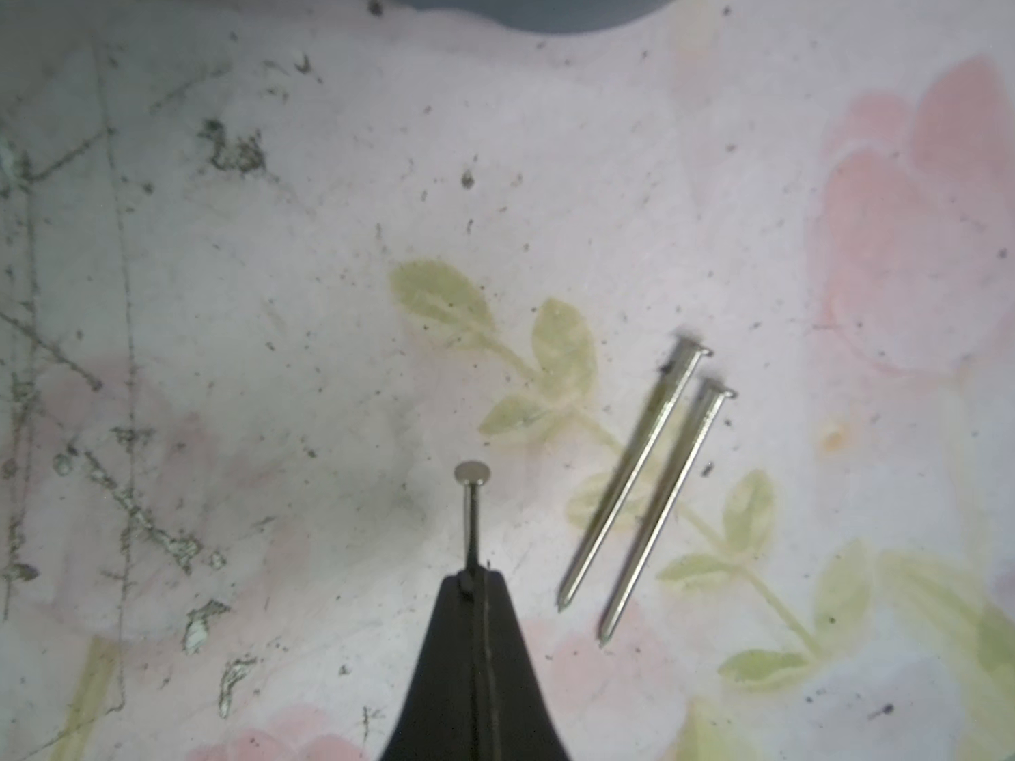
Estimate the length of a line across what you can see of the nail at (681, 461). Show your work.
True size ≈ 6.0 cm
Opposite edges: (613, 593), (721, 384)
Size in the image = √((721 − 613)² + (593 − 384)²) = 235 px
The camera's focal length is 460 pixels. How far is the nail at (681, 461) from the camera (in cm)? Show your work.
Depth = focal length × true size ÷ size in the image = 460 × 6.0 ÷ 235 = 11.7 cm
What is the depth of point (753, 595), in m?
0.127
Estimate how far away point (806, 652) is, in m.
0.133
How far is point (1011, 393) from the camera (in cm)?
11.6
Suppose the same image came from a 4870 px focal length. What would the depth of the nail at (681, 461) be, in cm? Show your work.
Depth = focal length × true size ÷ size in the image = 4870 × 6.0 ÷ 235 = 124.3 cm
